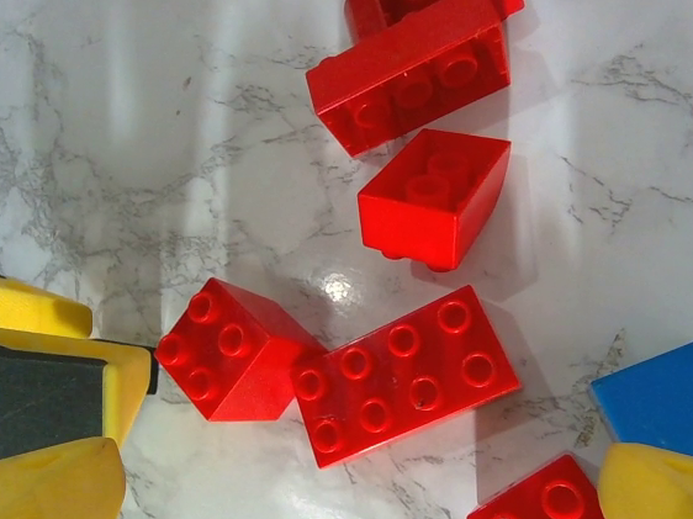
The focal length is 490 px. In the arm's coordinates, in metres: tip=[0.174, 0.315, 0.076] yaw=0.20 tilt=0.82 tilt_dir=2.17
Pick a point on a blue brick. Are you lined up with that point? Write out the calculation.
Blue brick: at (686, 393)
Going straight down, the gripper lands at: (442, 455)
Offset right in the picture ≈ 0.061 m
Offset up in the picture ≈ 0.014 m
Picture right, in the arm's axes = (cos(yaw), sin(yaw)) = (cos(0.20), sin(0.20)) = (0.980, 0.199)
Picture up, in the arm's axes = (-sin(yaw), cos(yaw)) = (-0.199, 0.980)
Move = offset right * picture right + offset up * picture up = 0.061 * (0.980, 0.199) + 0.014 * (-0.199, 0.980) = (0.057, 0.026) m
Goal = tip + move = (0.174, 0.315) + (0.057, 0.026) = (0.231, 0.341) m
Length of the move = sqrt(0.057^2 + 0.026^2) = 0.063 m
Lined up (within 0.02 m)? 0.063 >= 0.02, so no
